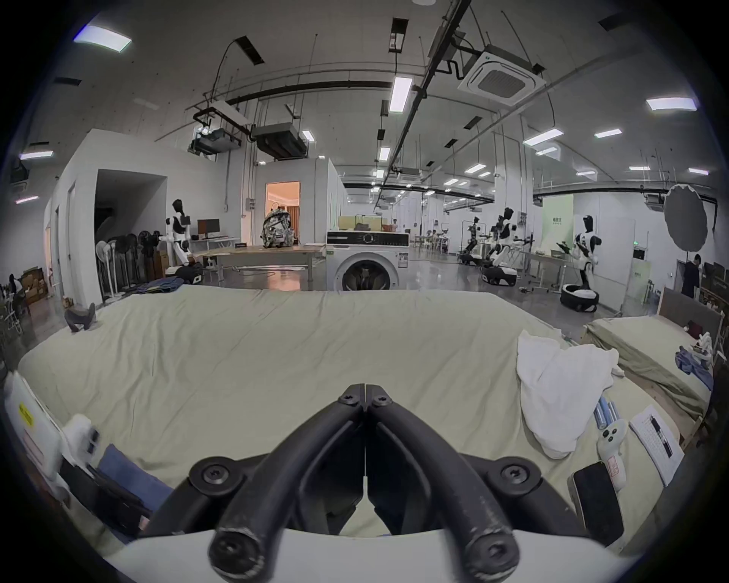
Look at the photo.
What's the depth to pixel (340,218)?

7470 mm

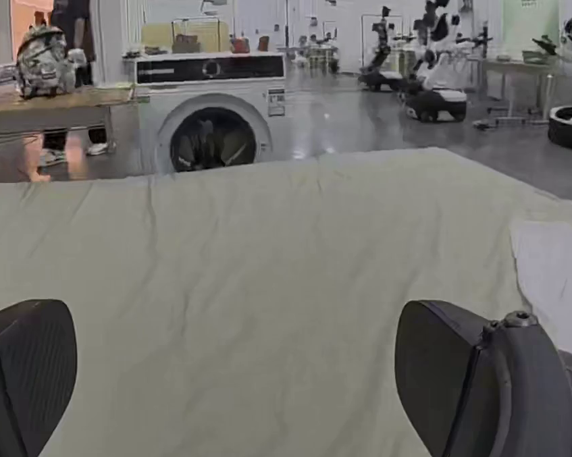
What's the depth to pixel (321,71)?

7005 mm

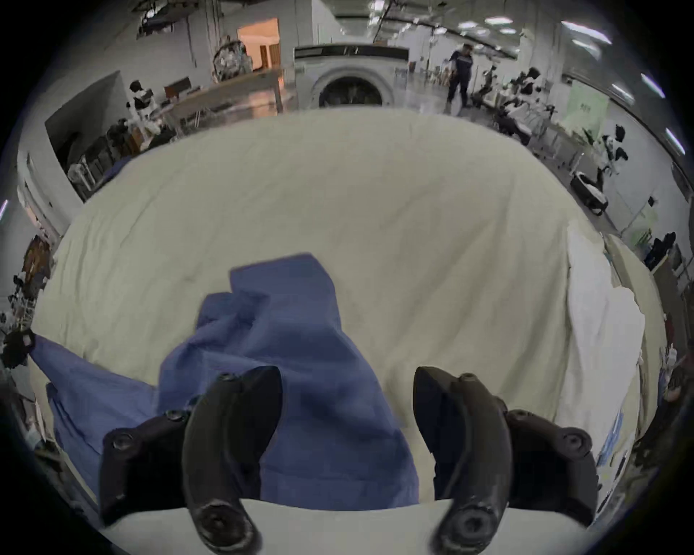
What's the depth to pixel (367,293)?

173 mm

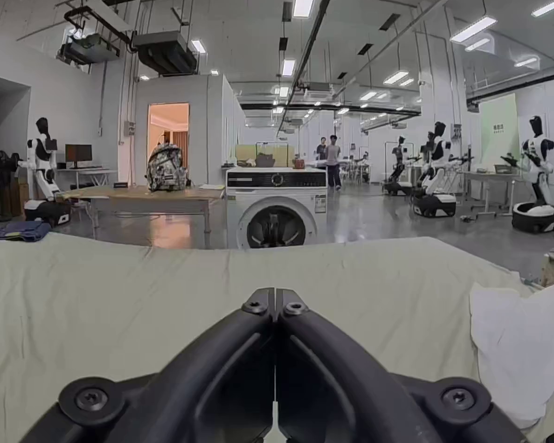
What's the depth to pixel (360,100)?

7380 mm

